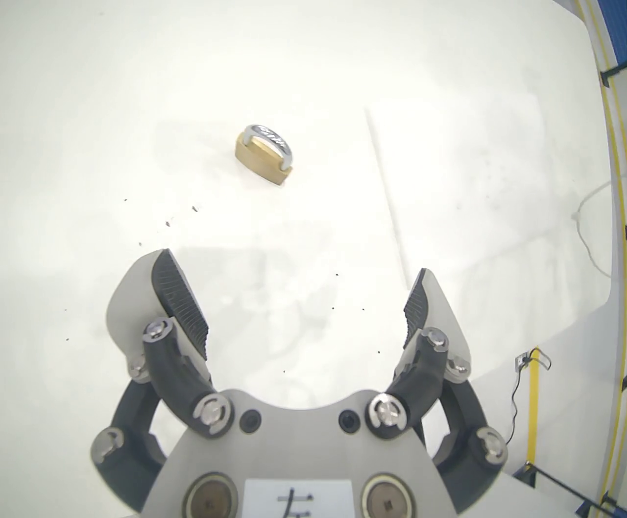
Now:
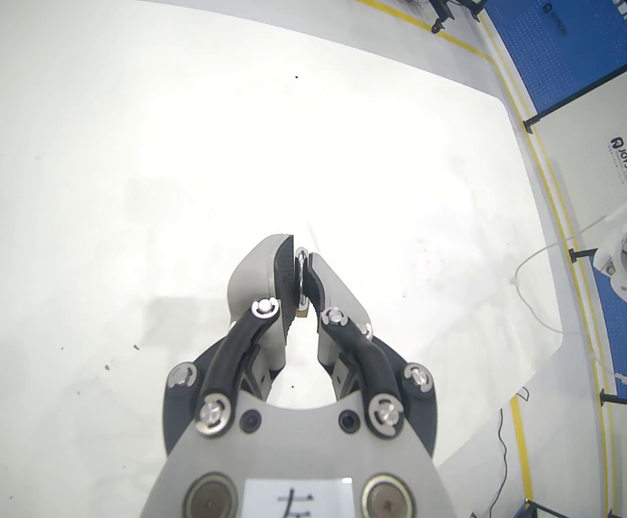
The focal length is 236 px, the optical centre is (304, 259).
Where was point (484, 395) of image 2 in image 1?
[521, 329]
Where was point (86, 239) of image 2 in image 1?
[147, 98]
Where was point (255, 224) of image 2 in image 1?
[311, 103]
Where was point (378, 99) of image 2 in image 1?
out of view
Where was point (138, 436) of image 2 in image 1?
[194, 293]
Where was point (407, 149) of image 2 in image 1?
[480, 48]
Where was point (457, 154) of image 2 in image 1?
[533, 67]
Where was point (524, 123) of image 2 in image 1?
[601, 74]
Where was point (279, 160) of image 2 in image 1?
[340, 36]
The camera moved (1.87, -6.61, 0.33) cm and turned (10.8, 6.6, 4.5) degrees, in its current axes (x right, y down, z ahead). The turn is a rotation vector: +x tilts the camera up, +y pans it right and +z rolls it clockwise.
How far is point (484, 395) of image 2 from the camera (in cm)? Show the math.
Same point in image 1: (521, 329)
Lens distortion: too large to triangulate
Depth: about 34.9 cm
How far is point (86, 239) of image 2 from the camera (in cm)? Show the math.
Same point in image 1: (147, 98)
Lens distortion: too large to triangulate
Depth: about 17.4 cm
